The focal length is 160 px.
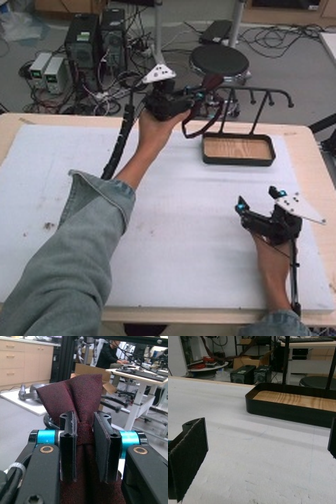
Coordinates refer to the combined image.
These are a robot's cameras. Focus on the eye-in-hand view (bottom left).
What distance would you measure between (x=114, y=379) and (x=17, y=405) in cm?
215.2

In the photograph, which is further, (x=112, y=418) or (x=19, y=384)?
(x=19, y=384)

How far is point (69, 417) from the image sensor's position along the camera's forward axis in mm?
103

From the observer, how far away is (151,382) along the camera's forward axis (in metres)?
1.621

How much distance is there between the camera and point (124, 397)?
3.440 m

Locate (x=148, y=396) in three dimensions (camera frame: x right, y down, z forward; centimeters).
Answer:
(90.8, -33.3, 231.3)

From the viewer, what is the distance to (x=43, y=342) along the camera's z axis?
2897mm

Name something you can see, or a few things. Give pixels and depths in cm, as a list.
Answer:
- necktie (80, 397): 13.9 cm

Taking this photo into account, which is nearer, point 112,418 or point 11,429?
point 11,429

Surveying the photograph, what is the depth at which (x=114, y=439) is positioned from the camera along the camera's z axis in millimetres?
80

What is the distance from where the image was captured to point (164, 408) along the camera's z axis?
2963mm

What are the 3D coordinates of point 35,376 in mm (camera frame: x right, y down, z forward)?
(-964, -861, 3002)

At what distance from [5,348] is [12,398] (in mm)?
795

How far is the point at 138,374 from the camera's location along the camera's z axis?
1.842m

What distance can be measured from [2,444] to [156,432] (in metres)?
1.863

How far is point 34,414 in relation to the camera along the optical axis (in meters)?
1.978

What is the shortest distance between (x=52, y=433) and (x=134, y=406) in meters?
1.848

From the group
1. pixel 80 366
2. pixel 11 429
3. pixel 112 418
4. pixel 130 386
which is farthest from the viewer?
pixel 130 386
